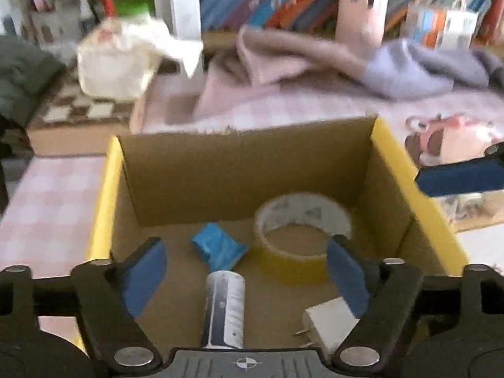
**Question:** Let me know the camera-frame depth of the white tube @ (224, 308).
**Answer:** 277 millimeters.

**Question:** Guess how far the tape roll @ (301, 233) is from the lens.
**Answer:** 366 millimeters.

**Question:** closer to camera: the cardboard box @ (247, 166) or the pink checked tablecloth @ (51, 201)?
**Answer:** The cardboard box.

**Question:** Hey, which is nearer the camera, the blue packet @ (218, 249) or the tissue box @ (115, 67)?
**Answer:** The blue packet.

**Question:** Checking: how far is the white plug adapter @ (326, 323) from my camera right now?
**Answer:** 271 millimeters.

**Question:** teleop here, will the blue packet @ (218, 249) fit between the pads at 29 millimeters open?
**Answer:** No.

